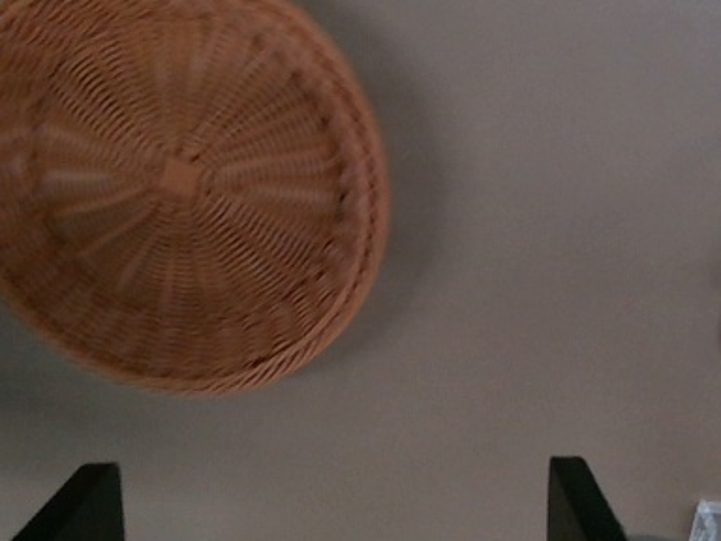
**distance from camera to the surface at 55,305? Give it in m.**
0.536 meters.

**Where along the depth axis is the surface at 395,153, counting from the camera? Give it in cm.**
49.6 centimeters.

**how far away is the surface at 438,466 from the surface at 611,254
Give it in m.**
0.219 meters.

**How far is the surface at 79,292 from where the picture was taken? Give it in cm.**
54.5 centimeters.

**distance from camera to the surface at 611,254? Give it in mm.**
499 millimeters.

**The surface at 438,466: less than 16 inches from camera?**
No.

